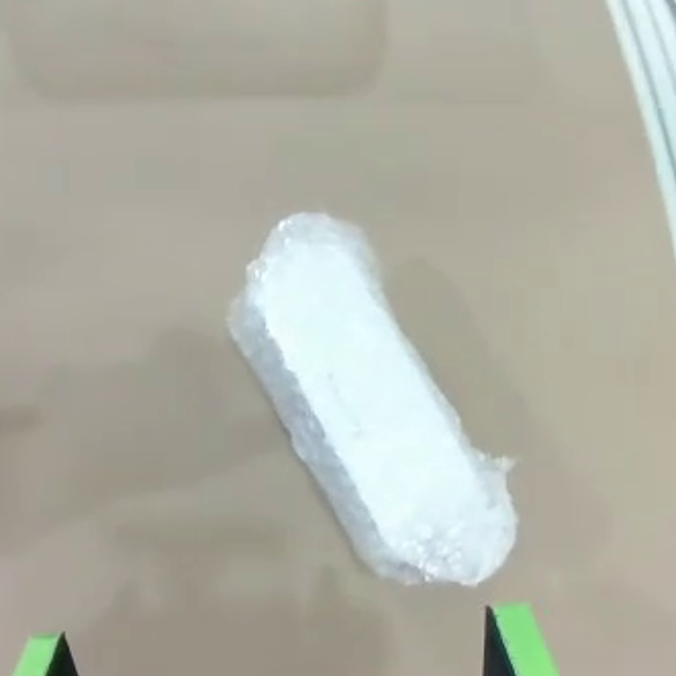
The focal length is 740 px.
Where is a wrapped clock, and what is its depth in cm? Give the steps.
Position in the image: (372, 399)
Endpoints: (264, 246), (481, 580)
Size in pixels = √((481 - 264)² + (580 - 246)²) = 398 px
Real size ≈ 16.9 cm
Distance = focal length × real size / size in pixels = 740 × 16.9 / 398 = 31.4 cm
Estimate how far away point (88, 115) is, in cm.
41.7
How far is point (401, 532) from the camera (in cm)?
29.3
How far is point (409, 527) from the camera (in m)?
0.293
